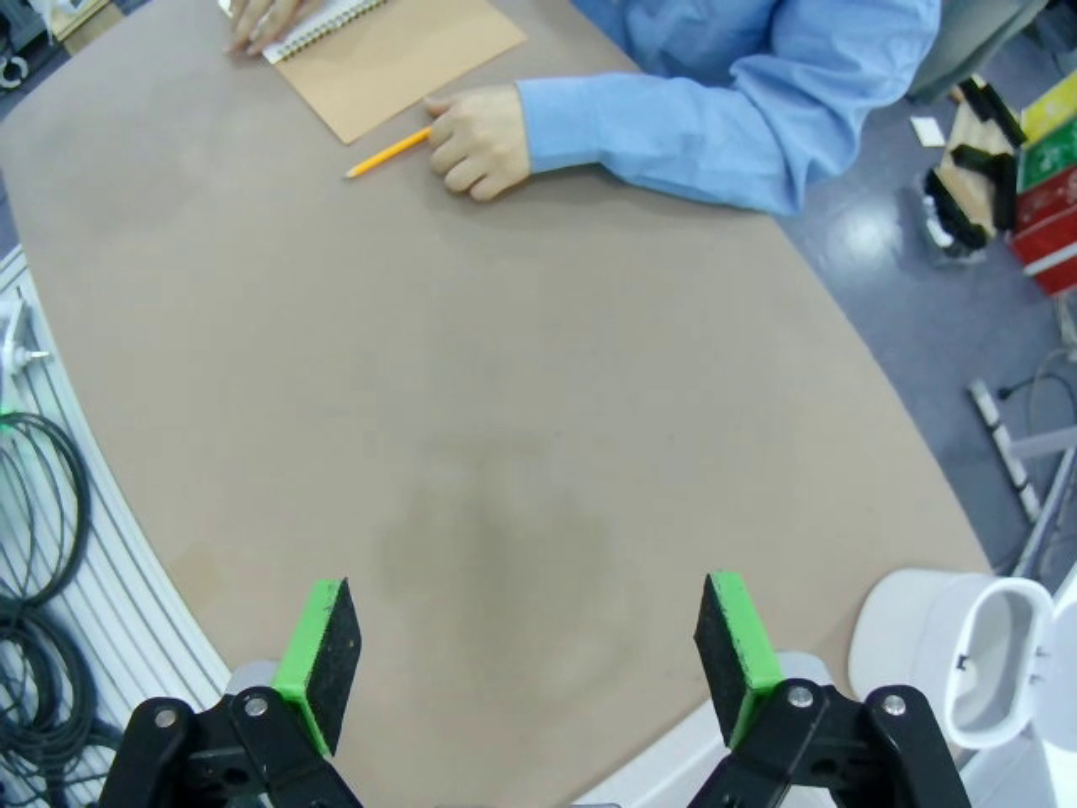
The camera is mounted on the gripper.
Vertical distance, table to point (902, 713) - 14.8 inches
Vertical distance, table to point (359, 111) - 0.0 inches
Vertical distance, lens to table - 17.9 inches
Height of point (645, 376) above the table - 0.0 inches
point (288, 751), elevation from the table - 14.5 inches
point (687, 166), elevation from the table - 1.7 inches
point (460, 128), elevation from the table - 2.0 inches
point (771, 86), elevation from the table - 3.1 inches
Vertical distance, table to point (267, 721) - 14.3 inches
